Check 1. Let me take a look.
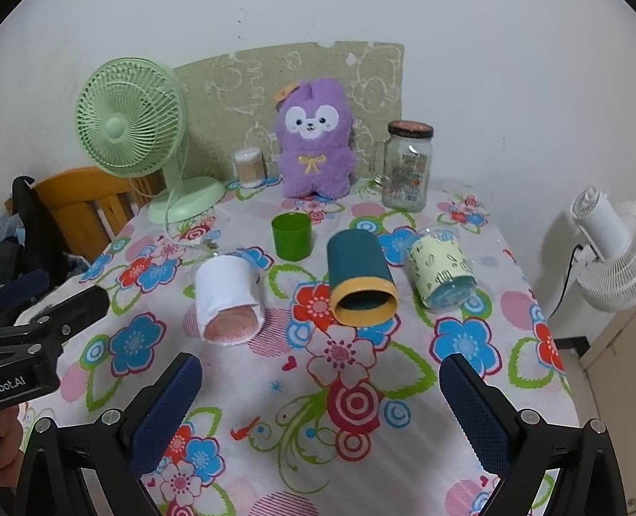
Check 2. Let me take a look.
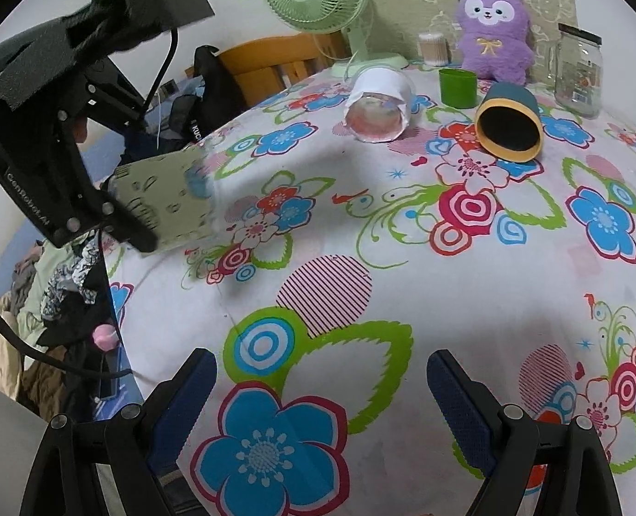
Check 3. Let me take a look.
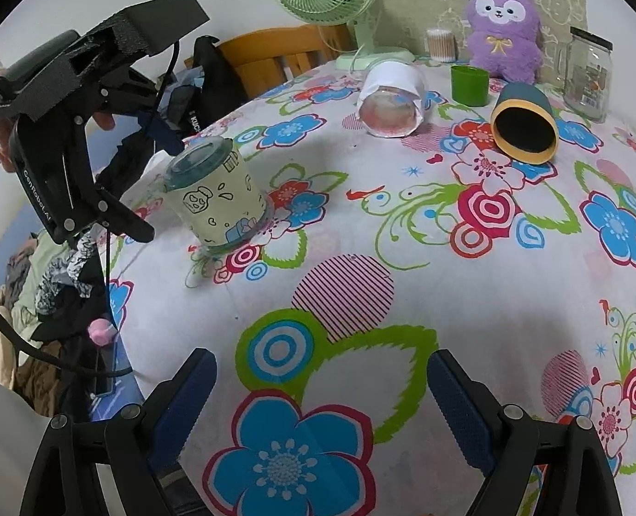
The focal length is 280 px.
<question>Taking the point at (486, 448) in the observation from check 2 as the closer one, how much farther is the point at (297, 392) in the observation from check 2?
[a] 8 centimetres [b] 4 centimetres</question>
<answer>a</answer>
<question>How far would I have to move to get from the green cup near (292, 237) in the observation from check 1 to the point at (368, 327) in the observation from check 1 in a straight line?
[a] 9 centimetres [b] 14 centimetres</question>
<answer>b</answer>
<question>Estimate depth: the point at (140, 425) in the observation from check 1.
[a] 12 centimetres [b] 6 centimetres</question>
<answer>b</answer>
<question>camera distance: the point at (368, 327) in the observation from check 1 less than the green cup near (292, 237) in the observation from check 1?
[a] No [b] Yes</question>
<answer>b</answer>
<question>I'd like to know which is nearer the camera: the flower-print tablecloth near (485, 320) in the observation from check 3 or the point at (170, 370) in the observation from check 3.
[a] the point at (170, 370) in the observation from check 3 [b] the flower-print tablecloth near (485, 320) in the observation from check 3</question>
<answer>b</answer>
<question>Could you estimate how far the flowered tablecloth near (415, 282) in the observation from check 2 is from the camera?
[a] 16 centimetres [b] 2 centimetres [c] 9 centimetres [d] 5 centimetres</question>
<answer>a</answer>
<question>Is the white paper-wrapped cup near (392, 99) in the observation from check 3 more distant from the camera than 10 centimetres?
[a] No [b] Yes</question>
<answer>b</answer>
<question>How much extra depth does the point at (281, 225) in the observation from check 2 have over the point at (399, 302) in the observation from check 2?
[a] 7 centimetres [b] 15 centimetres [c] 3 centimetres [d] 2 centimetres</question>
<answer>a</answer>
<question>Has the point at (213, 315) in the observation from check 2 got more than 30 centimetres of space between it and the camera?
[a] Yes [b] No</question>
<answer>b</answer>
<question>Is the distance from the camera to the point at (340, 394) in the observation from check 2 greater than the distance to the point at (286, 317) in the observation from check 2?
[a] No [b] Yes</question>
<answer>a</answer>
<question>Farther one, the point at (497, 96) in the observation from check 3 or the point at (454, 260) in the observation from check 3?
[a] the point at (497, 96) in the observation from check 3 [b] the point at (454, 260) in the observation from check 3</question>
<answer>a</answer>
